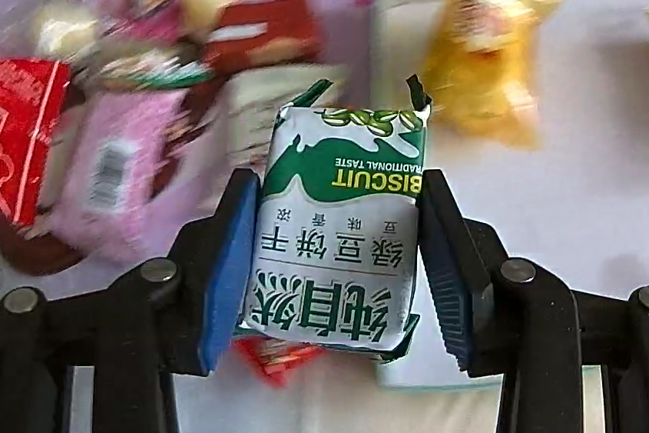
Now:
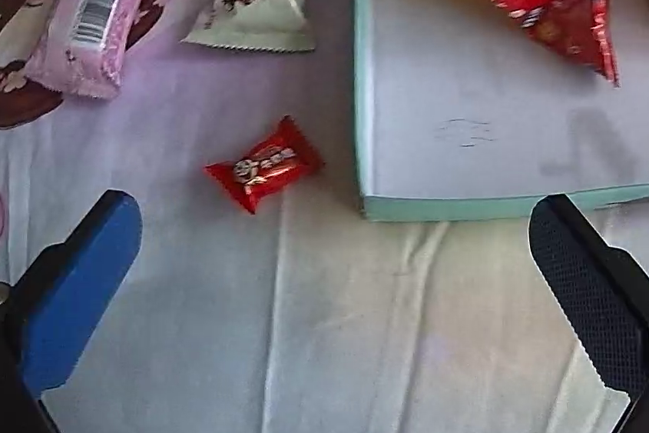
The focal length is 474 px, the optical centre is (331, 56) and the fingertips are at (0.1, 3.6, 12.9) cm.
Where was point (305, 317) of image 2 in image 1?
out of view
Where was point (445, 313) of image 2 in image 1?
out of view
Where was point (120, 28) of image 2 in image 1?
[136, 190]
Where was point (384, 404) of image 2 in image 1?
out of view
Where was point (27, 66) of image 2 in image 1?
[48, 218]
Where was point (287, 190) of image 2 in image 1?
[314, 363]
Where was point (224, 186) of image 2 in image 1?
[251, 360]
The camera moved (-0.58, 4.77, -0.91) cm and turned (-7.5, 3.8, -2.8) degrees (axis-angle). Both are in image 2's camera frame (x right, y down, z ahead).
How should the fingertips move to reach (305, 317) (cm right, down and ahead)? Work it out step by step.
Match in image 1: out of view, so can't triangulate
Estimated depth ~ 15.9 cm
Right of the camera ~ -1.0 cm
Down from the camera ~ 9.8 cm
Offset = (right, down, depth) - fingertips = (-1.0, 9.8, 15.9) - (0.1, 3.6, 12.9) = (-1.1, 6.2, 3.0) cm
If I closed now, would that point be between the fingertips? no
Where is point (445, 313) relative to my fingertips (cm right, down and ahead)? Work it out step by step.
Match in image 1: out of view, so can't triangulate
Estimated depth ~ 15.5 cm
Right of the camera ~ 4.2 cm
Down from the camera ~ 9.6 cm
Offset = (right, down, depth) - fingertips = (4.2, 9.6, 15.5) - (0.1, 3.6, 12.9) = (4.1, 6.0, 2.6) cm
If I closed now, would that point be between the fingertips? no
